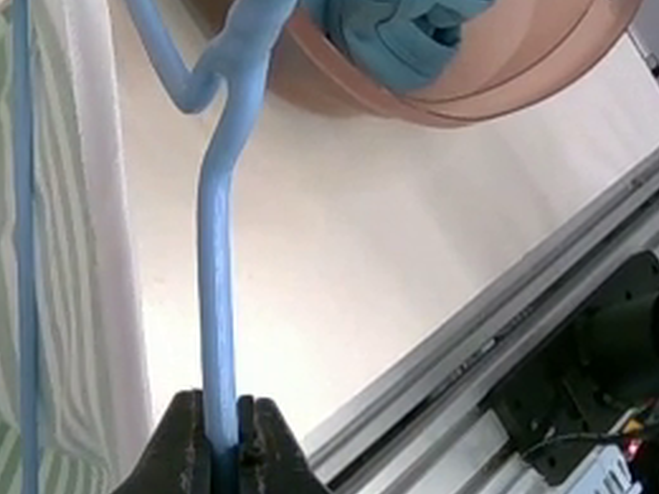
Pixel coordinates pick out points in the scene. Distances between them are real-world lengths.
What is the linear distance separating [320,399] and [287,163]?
5.29 inches

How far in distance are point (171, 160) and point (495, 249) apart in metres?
0.230

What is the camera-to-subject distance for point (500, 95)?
0.529 metres

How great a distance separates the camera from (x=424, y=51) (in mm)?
558

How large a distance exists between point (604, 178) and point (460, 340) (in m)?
0.204

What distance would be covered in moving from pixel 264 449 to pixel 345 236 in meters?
0.461

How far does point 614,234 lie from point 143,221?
36.4 centimetres

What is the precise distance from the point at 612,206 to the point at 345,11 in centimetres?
30.0

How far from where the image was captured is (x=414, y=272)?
0.593 meters

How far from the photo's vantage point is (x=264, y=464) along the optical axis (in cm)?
10.6

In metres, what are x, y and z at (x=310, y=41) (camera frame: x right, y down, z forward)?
(-0.010, -0.096, 0.466)

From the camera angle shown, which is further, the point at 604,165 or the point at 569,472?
the point at 604,165

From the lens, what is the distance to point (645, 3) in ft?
2.818

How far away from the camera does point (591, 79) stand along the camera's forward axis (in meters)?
0.754

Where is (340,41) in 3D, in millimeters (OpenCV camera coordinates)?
(5, -107, 520)

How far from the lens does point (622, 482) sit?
639 millimetres

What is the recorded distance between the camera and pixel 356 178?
0.588 meters

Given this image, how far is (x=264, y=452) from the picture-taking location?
0.110 metres

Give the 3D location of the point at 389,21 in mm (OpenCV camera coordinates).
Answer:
(30, -116, 516)
